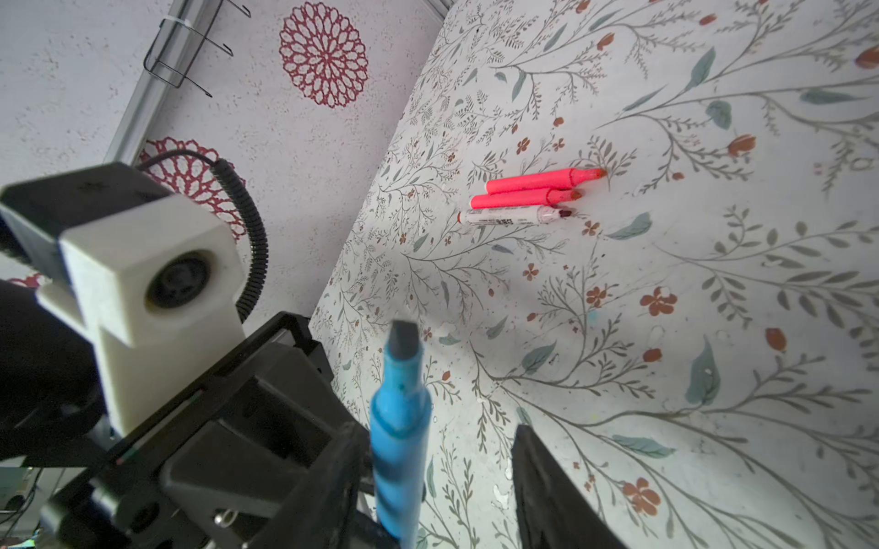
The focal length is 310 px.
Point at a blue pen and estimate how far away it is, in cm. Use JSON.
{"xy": [401, 408], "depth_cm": 6.8}
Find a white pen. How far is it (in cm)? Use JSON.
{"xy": [526, 214], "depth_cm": 25.9}
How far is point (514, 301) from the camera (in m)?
0.26
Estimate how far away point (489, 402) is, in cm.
24.3
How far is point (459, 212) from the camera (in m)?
0.36
